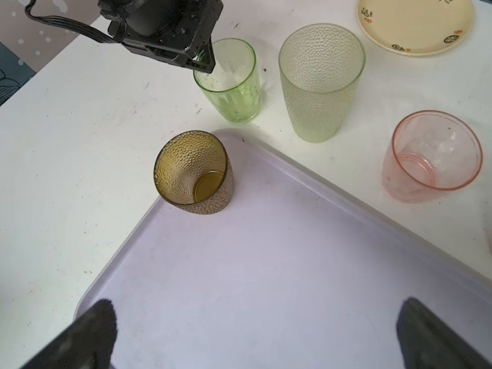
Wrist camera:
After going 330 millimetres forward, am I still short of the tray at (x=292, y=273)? No
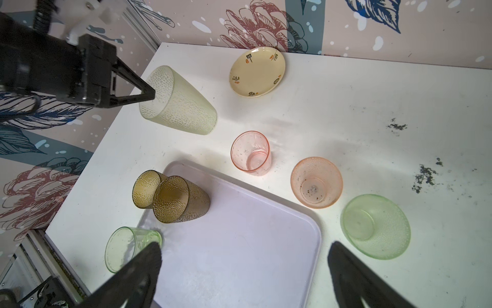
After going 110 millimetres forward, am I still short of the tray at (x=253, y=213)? Yes
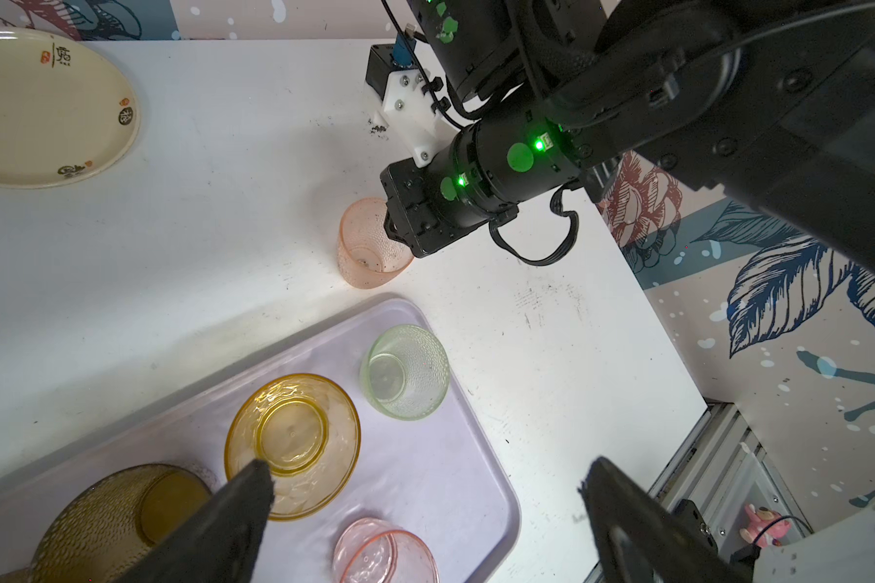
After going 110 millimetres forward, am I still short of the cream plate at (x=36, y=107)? Yes
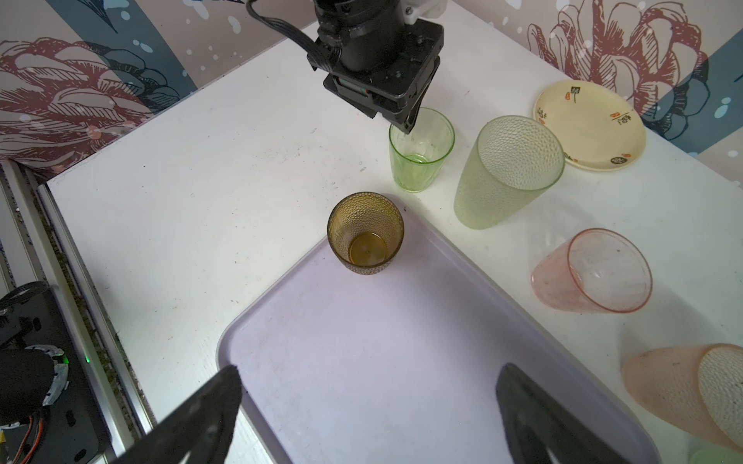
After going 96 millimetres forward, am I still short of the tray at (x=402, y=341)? Yes
